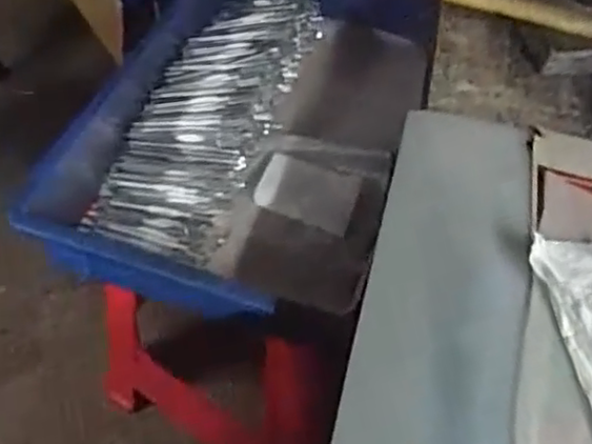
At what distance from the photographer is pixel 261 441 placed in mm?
959

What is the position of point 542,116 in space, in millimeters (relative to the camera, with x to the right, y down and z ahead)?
(182, -78, 505)

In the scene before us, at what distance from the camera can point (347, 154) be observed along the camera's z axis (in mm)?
645

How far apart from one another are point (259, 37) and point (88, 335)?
56.4 centimetres

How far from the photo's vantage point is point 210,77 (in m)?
0.68

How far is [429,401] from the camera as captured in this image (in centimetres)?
37.2

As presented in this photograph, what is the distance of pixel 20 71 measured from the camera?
1489mm

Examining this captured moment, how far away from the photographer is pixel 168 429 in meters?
0.98

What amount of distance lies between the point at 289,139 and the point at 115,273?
21.4cm

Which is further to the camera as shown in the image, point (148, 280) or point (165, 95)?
point (165, 95)

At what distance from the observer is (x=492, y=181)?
0.46 m

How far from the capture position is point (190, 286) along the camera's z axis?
1.700ft

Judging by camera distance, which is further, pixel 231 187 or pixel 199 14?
pixel 199 14

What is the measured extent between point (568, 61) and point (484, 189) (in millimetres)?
151

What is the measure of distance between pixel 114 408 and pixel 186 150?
1.637 ft

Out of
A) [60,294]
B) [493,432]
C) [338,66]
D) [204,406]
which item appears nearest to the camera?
[493,432]

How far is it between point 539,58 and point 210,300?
31.4cm

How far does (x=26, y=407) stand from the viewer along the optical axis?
1000mm

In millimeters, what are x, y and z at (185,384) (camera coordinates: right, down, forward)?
(-152, 224, 994)

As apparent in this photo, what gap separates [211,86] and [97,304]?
1.774 ft

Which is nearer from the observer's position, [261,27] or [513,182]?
[513,182]

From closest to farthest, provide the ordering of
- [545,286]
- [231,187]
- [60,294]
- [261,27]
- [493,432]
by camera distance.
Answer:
[493,432] → [545,286] → [231,187] → [261,27] → [60,294]

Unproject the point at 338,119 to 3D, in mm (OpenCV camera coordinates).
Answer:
(43, -104, 701)
